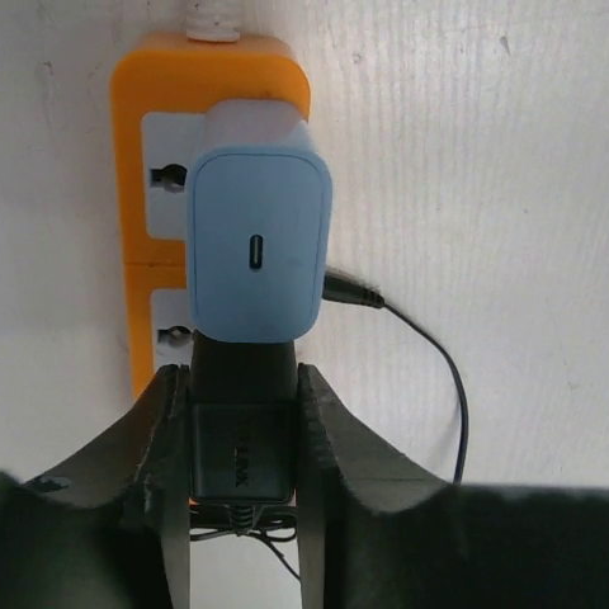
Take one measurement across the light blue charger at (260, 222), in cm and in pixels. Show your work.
Actual size ≈ 2.8 cm
Edges: (188, 222), (329, 222)
Apparent size = 329 − 188 = 141 px
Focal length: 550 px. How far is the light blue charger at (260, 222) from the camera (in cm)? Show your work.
Depth = focal length × actual size ÷ apparent size = 550 × 2.8 ÷ 141 = 10.9 cm
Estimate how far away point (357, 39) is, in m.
0.154
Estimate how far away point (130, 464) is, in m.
0.080
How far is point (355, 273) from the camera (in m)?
0.194
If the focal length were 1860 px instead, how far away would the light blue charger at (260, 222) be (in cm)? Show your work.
Depth = focal length × actual size ÷ apparent size = 1860 × 2.8 ÷ 141 = 36.9 cm
